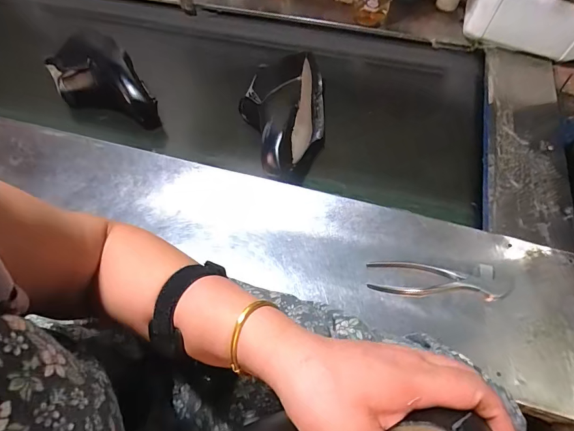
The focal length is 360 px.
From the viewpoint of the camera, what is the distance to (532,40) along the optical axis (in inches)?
29.78

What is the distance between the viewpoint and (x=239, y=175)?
592mm

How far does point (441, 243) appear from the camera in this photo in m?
0.526

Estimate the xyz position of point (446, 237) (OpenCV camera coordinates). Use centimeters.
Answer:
(23.3, 3.2, 53.1)

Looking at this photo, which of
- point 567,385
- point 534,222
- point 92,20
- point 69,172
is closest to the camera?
point 567,385

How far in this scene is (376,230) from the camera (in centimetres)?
54.7

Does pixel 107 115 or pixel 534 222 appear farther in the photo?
pixel 107 115

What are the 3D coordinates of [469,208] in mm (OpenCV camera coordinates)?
(301, -12, 598)

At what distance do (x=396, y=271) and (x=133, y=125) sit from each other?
0.573m

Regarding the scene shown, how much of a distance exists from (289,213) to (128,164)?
0.951 feet

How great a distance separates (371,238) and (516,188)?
0.880 ft

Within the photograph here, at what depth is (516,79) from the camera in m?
0.744

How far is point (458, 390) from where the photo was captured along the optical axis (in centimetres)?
20.7

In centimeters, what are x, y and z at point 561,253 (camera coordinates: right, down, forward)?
(39.5, 5.4, 52.0)

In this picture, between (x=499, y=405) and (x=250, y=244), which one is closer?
(x=499, y=405)

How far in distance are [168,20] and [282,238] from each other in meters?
0.682

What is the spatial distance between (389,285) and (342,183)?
20.8 cm

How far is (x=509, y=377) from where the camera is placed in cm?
44.1

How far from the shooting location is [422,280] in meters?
0.505

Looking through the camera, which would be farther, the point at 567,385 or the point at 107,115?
the point at 107,115

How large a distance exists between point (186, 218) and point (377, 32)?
2.010 feet

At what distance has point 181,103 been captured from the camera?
916 mm

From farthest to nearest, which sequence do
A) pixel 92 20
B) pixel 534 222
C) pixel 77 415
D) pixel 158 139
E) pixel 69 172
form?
pixel 92 20 → pixel 158 139 → pixel 69 172 → pixel 534 222 → pixel 77 415
